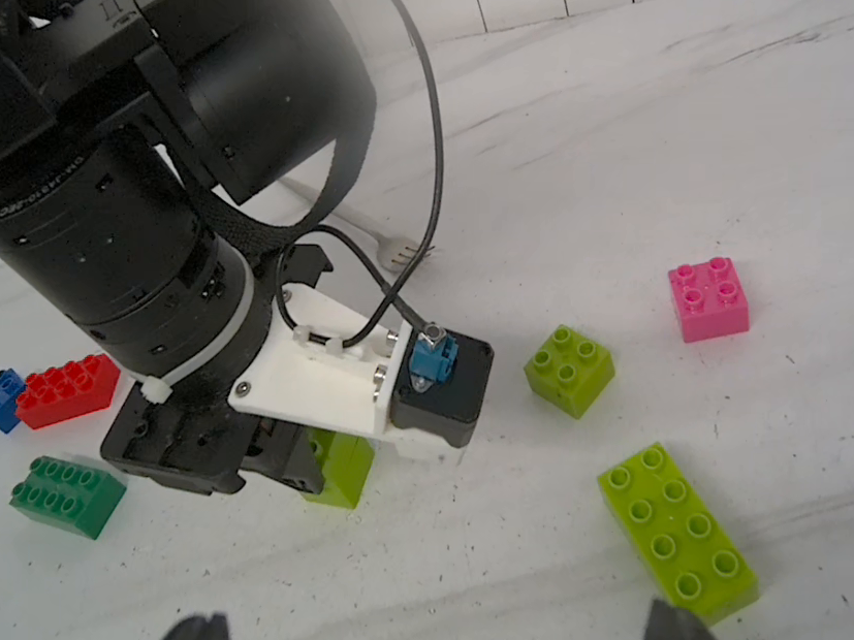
How much jaw opening does the lime green lego brick at (701, 571) require (millimetres)? Number only. 32
